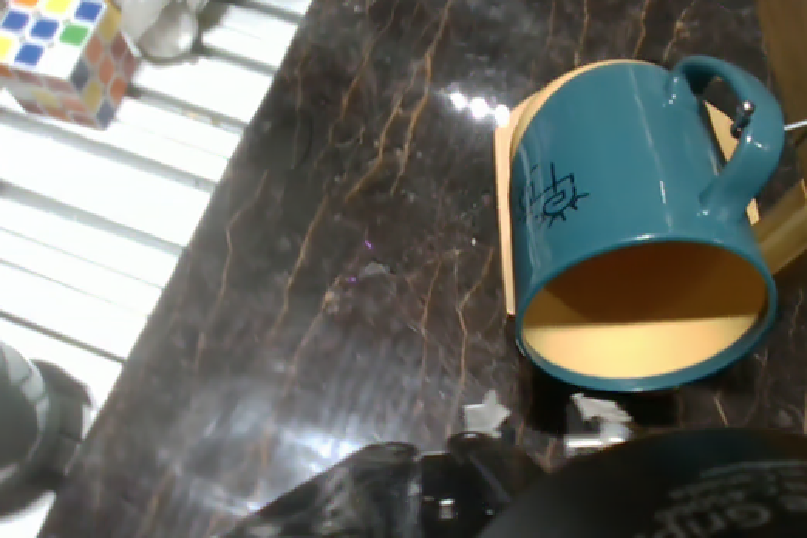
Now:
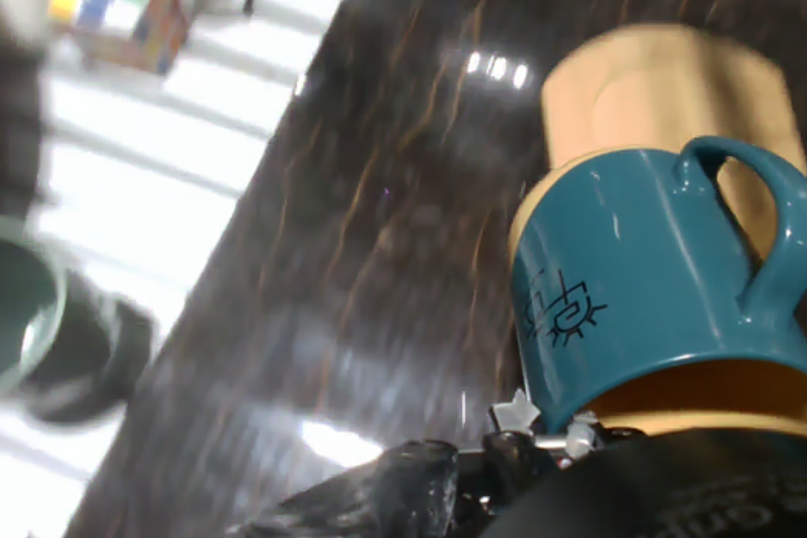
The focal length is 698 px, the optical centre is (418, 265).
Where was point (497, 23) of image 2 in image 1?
[449, 64]
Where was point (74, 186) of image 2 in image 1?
[10, 245]
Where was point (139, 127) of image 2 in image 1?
[77, 182]
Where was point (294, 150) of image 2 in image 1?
[237, 203]
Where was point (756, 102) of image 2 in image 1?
hidden
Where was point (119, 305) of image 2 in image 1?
[48, 376]
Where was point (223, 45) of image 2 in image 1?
[165, 94]
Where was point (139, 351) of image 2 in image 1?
[70, 423]
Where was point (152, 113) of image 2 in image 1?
[90, 167]
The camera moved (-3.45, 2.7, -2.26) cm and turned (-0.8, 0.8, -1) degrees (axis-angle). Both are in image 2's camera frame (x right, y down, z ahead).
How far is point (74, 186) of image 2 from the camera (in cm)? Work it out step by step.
In image 1: (10, 245)
Lens distortion: small
Corrected for the turn = (10, 245) rotated by (0.8, -0.8, 1) degrees = (-3, 228)
Disparity in x = -3 − 74 = -77 px
Pixels from centre = -3 − 418 = -421 px
Depth = (focal length × move right − pixels from centre × move ahead) ÷ disparity = (698 × (-3.45) − (-421) × (-2.26)) ÷ (-77) = (-2408.1 − 951.46) ÷ (-77) = -3359.56 ÷ (-77) = 43.6 cm
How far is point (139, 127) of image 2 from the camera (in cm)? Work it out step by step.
In image 1: (77, 182)
Lens distortion: small
Corrected for the turn = (77, 182) rotated by (0.8, -0.8, 1) degrees = (66, 165)
Disparity in x = 66 − 139 = -73 px
Pixels from centre = 66 − 418 = -352 px
Depth = (focal length × move right − pixels from centre × move ahead) ÷ disparity = (698 × (-3.45) − (-352) × (-2.26)) ÷ (-73) = (-2408.1 − 795.52) ÷ (-73) = -3203.62 ÷ (-73) = 43.9 cm
